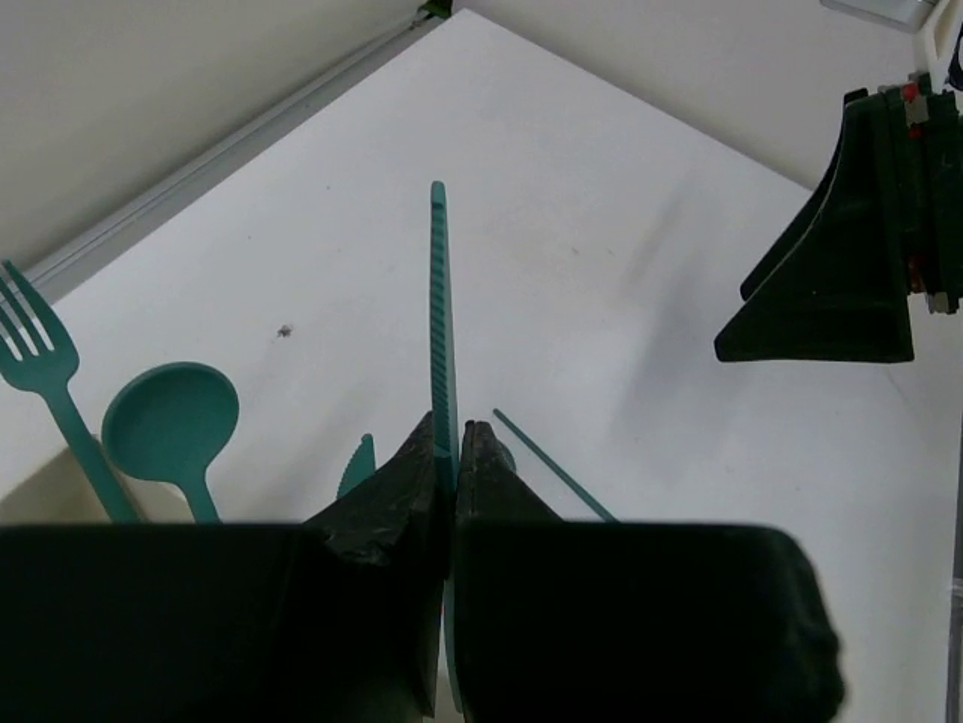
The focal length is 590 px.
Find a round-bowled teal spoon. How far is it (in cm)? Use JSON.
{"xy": [169, 422], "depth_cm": 18.8}
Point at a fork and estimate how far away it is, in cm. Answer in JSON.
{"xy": [45, 368], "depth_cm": 20.2}
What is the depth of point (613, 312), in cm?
53.9
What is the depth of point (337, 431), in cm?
42.6
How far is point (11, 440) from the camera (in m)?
0.377
